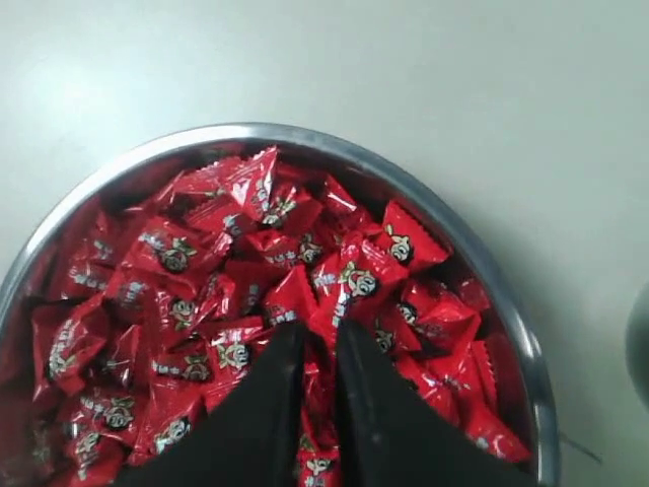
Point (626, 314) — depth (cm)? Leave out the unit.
19.5
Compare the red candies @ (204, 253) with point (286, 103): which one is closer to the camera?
red candies @ (204, 253)
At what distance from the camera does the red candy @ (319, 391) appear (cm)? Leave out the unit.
20.5
